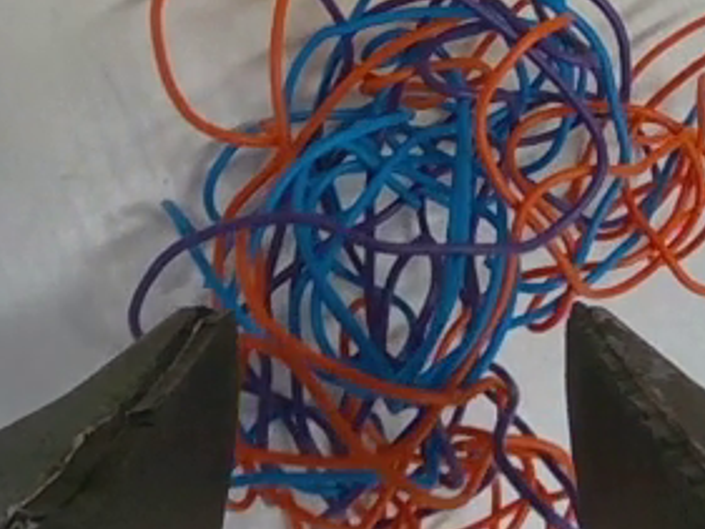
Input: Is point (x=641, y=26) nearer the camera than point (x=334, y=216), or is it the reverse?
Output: point (x=334, y=216)
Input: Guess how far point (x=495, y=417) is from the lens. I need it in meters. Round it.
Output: 0.21
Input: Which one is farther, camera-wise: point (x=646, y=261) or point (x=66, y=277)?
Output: point (x=646, y=261)
